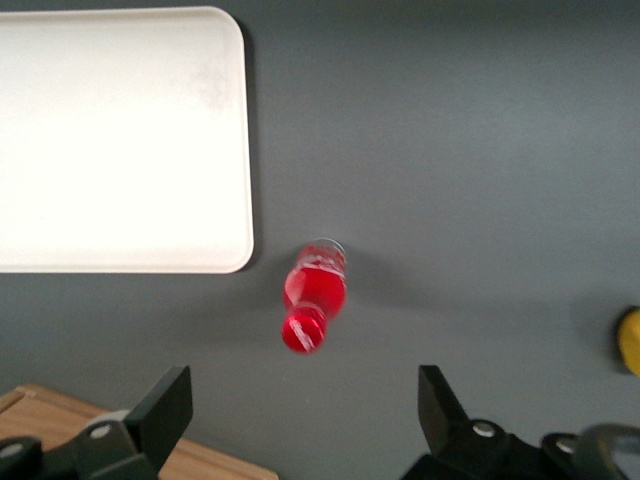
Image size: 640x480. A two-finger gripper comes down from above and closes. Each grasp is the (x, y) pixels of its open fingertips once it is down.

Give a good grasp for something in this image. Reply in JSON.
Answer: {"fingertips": [[258, 301], [356, 324]]}

